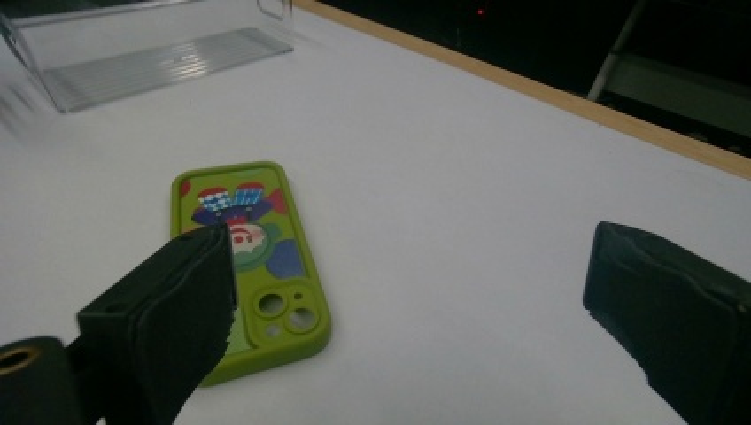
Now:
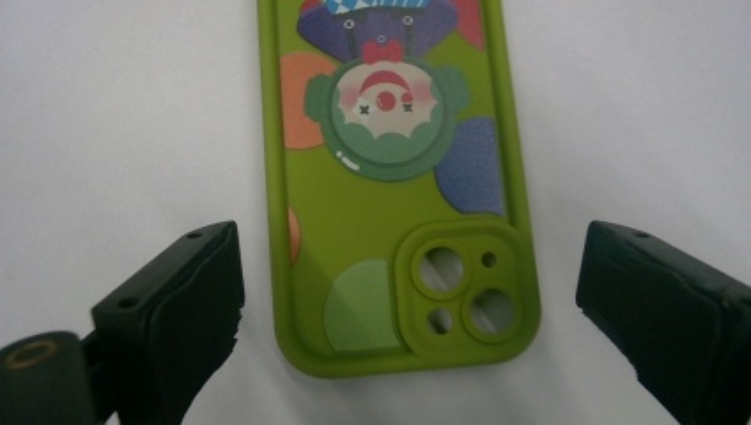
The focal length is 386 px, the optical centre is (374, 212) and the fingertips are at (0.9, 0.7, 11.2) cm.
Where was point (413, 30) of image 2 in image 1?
[251, 212]
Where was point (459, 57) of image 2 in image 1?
[274, 218]
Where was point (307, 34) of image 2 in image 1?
[197, 220]
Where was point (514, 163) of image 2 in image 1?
[309, 256]
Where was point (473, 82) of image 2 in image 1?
[282, 221]
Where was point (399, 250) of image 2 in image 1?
[246, 299]
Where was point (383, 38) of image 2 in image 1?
[236, 216]
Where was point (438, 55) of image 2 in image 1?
[264, 219]
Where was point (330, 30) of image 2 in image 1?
[209, 217]
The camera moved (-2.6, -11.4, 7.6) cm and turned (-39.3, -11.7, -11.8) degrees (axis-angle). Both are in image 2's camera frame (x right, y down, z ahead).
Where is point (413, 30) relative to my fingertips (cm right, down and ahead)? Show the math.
Match in image 1: (251, 212)
Lens distortion: small
With the camera's turn undone = (251, 212) rotated by (39.3, 11.7, 11.8) degrees = (348, -121)
Shift in y = -121 − 30 = -151 px
Pixels from centre = -121 − 212 = -333 px
Depth = (focal length × move down − pixels from centre × move ahead) / shift = (386 × (-11.4) − (-333) × 7.6) / (-151) = (-4400.4 − (-2530.8)) / (-151) = -1869.6 / (-151) = 12.4 cm
Right of the camera = (x − centre x) × depth / focal length = (413 − 374) × 12.4 / 386 = 1.3 cm
Down from the camera = (y − centre y) × depth / focal length = (30 − 212) × 12.4 / 386 = -5.8 cm
Offset = (right, down, depth) − fingertips = (1.3, -5.8, 12.4) − (0.9, 0.7, 11.2) = (0.4, -6.5, 1.2) cm
Would the fingertips close on that exact spot? no
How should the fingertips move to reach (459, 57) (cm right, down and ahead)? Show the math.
Match in image 1: (274, 218)
Lens distortion: small
With the camera's turn undone = (274, 218) rotated by (39.3, 11.7, 11.8) degrees = (375, -107)
Shift in y = -107 − 57 = -164 px
Pixels from centre = -107 − 212 = -319 px
Depth = (focal length × move down − pixels from centre × move ahead) / shift = (386 × (-11.4) − (-319) × 7.6) / (-164) = (-4400.4 − (-2424.4)) / (-164) = -1976 / (-164) = 12.0 cm
Right of the camera = (x − centre x) × depth / focal length = (459 − 374) × 12.0 / 386 = 2.6 cm
Down from the camera = (y − centre y) × depth / focal length = (57 − 212) × 12.0 / 386 = -4.8 cm
Offset = (right, down, depth) − fingertips = (2.6, -4.8, 12.0) − (0.9, 0.7, 11.2) = (1.7, -5.5, 0.8) cm
Would the fingertips close on that exact spot? no
